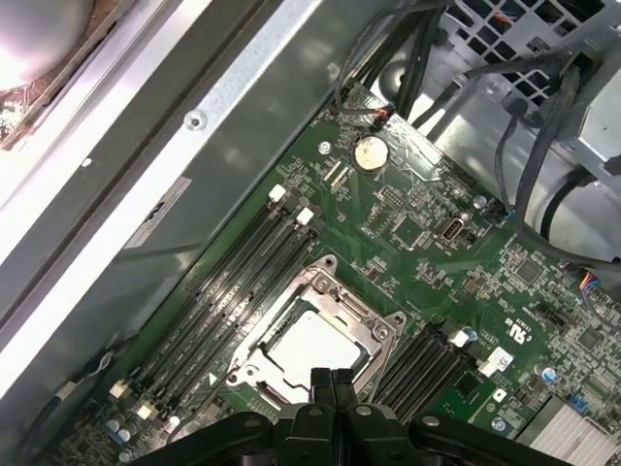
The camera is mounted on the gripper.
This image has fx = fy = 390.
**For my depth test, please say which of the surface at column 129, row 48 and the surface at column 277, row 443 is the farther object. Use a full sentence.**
Between the surface at column 277, row 443 and the surface at column 129, row 48, the one that lies farther from the camera is the surface at column 129, row 48.

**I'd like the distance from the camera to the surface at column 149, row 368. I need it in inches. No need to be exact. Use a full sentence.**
In this image, the depth of the surface at column 149, row 368 is roughly 9 in.

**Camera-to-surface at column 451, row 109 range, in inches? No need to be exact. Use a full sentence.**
The scene depth at the surface at column 451, row 109 is 10 in.

